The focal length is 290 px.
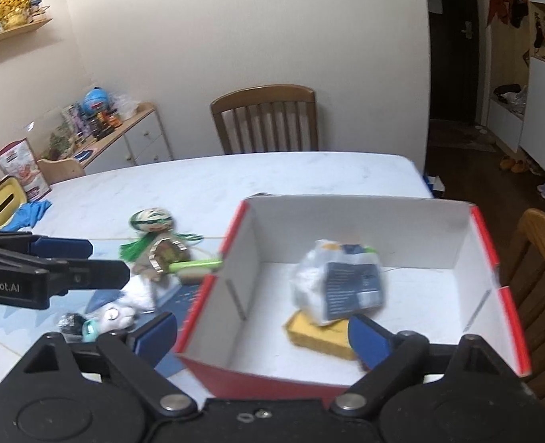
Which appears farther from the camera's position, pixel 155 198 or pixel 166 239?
pixel 155 198

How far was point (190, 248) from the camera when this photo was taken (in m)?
0.47

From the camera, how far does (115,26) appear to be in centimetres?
105.9

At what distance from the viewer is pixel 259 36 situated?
1085 millimetres

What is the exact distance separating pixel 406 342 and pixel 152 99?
60.11 inches

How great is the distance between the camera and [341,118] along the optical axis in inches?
50.12

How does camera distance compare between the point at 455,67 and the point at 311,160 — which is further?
the point at 455,67

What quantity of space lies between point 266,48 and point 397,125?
2.218 ft

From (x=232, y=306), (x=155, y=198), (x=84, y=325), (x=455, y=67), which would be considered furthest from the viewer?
(x=455, y=67)

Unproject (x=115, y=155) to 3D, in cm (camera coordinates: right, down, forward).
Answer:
(-62.1, -27.4, 104.8)

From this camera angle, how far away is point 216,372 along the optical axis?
20.2 centimetres

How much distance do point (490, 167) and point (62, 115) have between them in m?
2.83

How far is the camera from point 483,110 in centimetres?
225.9

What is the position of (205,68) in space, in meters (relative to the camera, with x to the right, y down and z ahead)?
(-0.297, -0.700, 1.198)

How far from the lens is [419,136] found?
125.3 centimetres

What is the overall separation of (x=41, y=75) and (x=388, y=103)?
1572 millimetres

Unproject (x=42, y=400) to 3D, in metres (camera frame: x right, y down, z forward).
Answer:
(-0.048, 0.036, 0.039)

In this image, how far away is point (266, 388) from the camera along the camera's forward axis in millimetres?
198

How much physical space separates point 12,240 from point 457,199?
2.06 metres

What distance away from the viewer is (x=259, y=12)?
39.96 inches

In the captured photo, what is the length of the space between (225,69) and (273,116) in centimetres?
31.1

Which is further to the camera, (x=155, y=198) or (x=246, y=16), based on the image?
(x=246, y=16)

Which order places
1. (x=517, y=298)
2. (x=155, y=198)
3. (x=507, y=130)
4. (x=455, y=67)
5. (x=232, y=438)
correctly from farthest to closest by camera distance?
(x=455, y=67)
(x=507, y=130)
(x=517, y=298)
(x=155, y=198)
(x=232, y=438)
